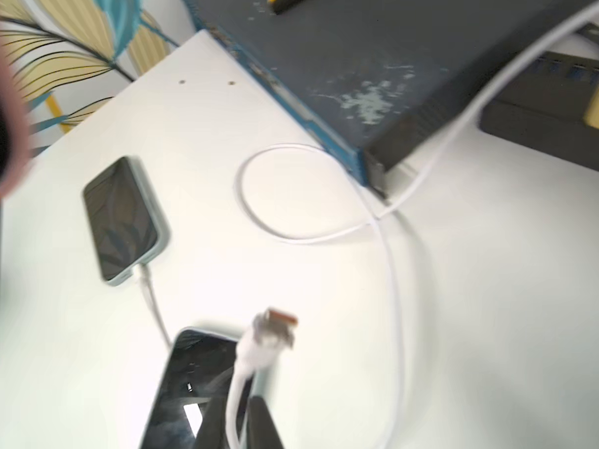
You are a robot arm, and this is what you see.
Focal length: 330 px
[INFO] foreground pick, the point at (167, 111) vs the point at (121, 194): the point at (121, 194)
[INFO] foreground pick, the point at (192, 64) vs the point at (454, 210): the point at (454, 210)
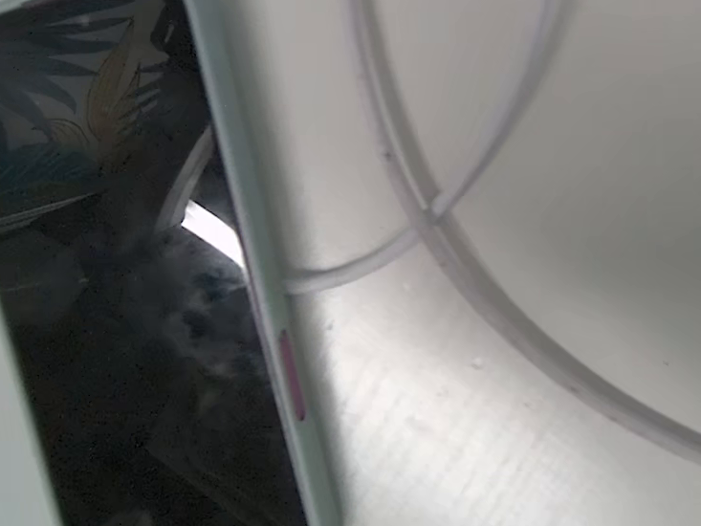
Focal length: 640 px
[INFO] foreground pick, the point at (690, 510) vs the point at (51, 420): the point at (690, 510)
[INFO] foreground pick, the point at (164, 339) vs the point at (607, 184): the point at (607, 184)
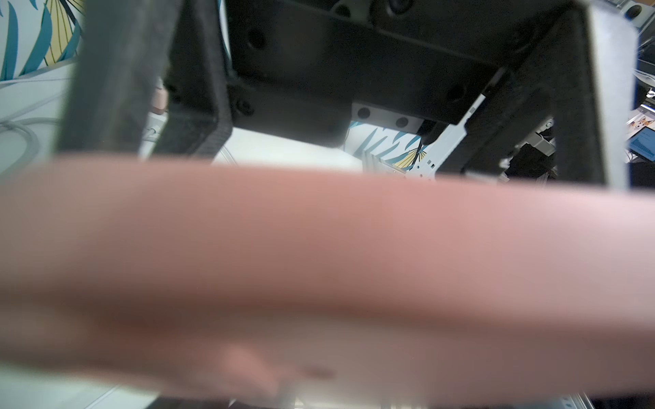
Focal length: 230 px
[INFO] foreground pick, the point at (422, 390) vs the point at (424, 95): the point at (422, 390)
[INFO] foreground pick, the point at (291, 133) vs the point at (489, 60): the point at (489, 60)
